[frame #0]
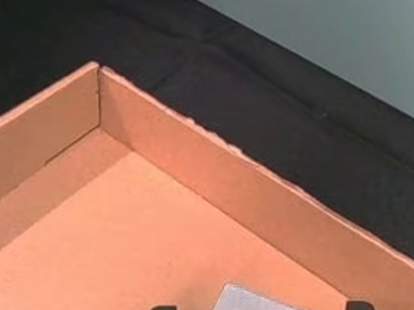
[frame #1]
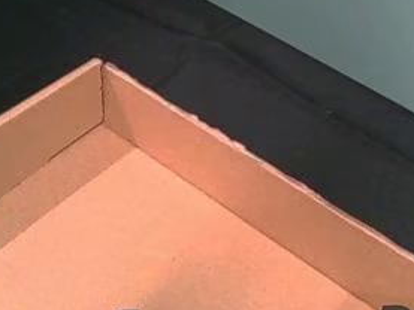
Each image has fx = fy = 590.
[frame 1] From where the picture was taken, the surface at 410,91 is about 655 mm away.
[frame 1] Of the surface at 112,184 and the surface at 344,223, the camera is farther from the surface at 112,184.
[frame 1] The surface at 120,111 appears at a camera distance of 285 mm.
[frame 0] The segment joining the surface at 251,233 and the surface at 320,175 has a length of 56 mm.
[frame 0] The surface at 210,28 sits 369 mm from the camera.
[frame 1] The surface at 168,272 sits 250 mm from the camera.
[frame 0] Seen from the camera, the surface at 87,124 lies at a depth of 292 mm.
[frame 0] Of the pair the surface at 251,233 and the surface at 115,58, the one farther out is the surface at 115,58.
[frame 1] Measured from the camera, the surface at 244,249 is 262 mm away.
